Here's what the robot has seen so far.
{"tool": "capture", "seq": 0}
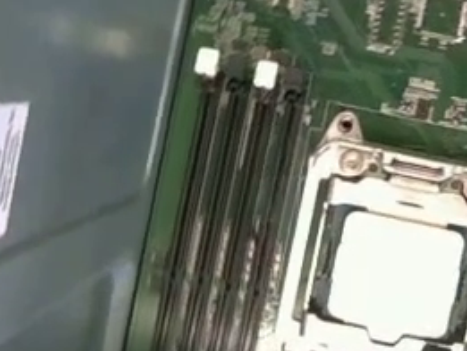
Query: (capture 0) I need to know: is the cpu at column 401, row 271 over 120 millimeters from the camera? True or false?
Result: True.
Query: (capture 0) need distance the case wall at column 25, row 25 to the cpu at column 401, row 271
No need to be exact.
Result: Approx. 152 millimeters.
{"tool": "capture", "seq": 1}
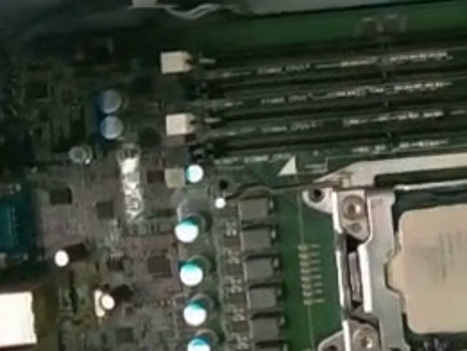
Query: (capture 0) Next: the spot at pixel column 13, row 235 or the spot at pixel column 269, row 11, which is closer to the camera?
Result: The spot at pixel column 13, row 235.
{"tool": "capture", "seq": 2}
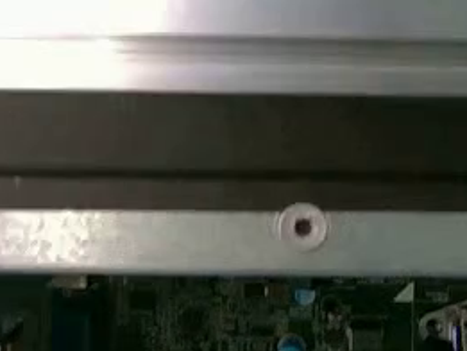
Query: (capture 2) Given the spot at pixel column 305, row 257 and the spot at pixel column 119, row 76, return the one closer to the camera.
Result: The spot at pixel column 305, row 257.
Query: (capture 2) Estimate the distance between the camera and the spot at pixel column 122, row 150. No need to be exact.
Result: Approx. 74 millimeters.
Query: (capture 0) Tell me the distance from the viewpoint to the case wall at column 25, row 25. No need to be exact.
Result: Approx. 155 millimeters.
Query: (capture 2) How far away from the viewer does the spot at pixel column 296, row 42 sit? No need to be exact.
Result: Approx. 242 millimeters.
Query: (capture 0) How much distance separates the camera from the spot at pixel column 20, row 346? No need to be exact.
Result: Approx. 198 millimeters.
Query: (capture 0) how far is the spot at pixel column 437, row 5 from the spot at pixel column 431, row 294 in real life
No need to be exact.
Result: Approx. 103 millimeters.
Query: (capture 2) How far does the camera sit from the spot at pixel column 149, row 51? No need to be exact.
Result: Approx. 247 millimeters.
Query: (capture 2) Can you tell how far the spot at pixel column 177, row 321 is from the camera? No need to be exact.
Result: Approx. 235 millimeters.
